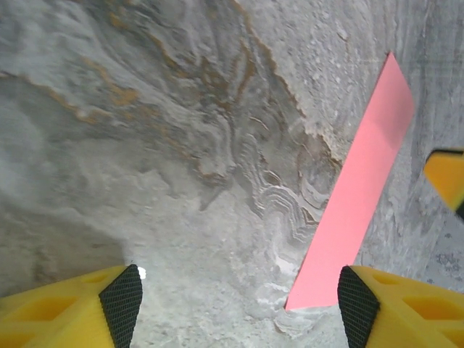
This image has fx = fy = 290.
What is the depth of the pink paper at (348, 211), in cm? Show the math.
Actual size ≈ 19.6 cm
Edge pixels: (309, 307), (404, 78)
Apparent size = √((404 - 309)² + (307 - 78)²) = 248 px
Depth = focal length · actual size / apparent size = 290 · 19.6 / 248 = 22.9 cm
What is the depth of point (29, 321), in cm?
6.0
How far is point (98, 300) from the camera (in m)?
0.068
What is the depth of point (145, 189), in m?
0.093
